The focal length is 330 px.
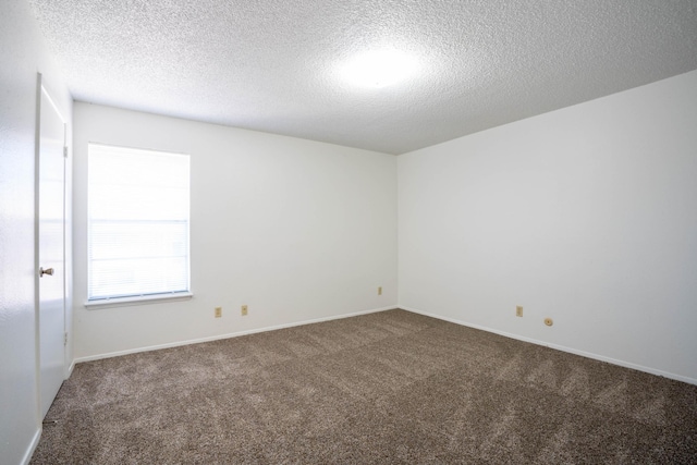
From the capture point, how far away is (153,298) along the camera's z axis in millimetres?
3373

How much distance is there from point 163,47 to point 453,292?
3.98m

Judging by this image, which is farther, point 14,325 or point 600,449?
point 600,449

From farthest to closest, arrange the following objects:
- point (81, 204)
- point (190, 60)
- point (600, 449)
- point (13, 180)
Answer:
point (81, 204) → point (190, 60) → point (600, 449) → point (13, 180)

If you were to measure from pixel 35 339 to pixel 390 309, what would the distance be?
4115mm

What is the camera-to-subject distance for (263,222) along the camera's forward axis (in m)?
4.08

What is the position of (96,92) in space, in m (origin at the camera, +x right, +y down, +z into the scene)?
(-2.18, -1.21, 2.89)

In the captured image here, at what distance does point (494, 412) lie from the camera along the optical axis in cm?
220

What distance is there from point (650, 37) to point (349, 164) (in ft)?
10.9

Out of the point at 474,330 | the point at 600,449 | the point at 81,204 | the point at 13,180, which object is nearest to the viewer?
the point at 13,180

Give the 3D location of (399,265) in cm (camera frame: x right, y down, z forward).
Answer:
(80, 52, 530)

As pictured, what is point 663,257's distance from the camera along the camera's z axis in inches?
108

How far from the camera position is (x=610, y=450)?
5.96ft

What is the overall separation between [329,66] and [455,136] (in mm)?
2378

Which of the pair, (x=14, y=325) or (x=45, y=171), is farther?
(x=45, y=171)

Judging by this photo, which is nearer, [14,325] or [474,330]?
[14,325]

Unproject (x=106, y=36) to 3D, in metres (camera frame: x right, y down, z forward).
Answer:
(-1.51, -1.22, 2.09)

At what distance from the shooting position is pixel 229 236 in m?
3.84

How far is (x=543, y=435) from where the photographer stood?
196 centimetres

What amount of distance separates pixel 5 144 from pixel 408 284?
4562mm

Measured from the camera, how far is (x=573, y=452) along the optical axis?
5.90ft

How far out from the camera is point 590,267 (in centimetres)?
316

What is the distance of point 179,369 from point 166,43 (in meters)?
2.54
